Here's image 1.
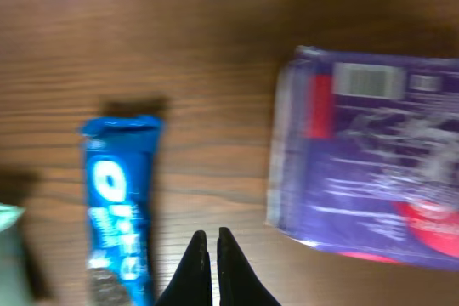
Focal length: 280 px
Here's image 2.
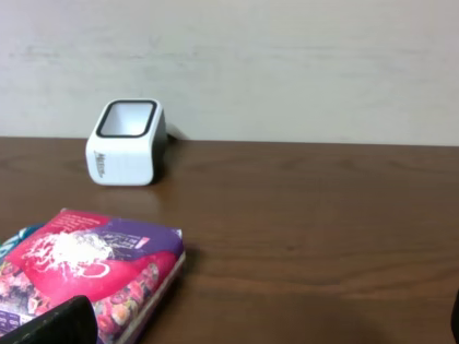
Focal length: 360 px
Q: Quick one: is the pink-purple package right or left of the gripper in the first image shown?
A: right
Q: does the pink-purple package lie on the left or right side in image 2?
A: left
